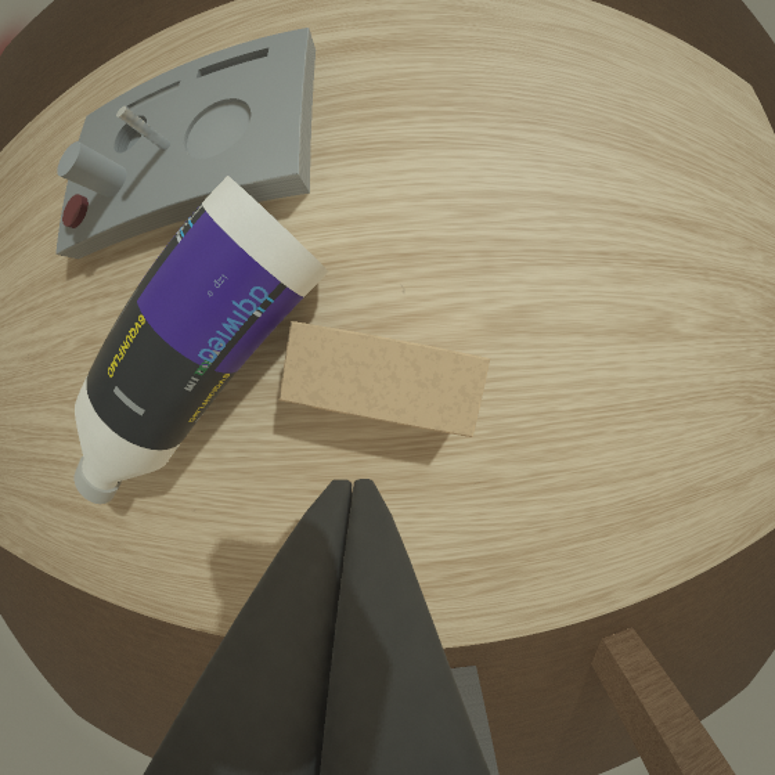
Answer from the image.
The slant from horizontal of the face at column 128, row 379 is 12 deg.
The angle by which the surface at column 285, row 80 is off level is 0 deg.
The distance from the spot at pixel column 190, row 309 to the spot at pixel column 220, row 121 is 125 mm.
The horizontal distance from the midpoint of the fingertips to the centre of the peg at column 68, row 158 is 220 mm.
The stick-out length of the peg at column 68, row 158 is 42 mm.
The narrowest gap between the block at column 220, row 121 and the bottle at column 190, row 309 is 6 mm.
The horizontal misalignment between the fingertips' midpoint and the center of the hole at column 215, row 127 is 189 mm.
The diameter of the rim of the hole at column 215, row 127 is 42 mm.
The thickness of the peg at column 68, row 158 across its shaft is 21 mm.
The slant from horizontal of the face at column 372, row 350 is 0 deg.
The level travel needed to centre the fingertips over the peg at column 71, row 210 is 241 mm.
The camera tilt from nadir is 7 deg.
